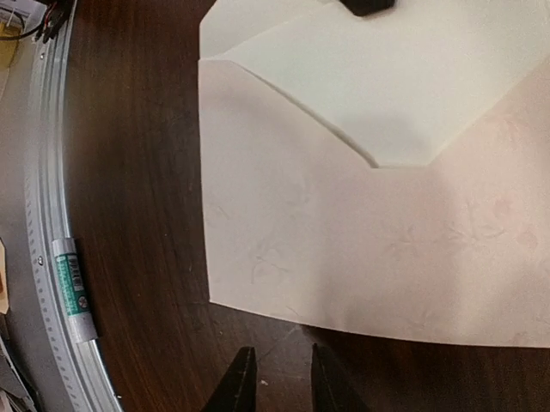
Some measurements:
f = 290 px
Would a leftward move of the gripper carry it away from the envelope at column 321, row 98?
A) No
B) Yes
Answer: B
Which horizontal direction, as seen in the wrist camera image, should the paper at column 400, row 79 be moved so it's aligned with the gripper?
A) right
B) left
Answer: B
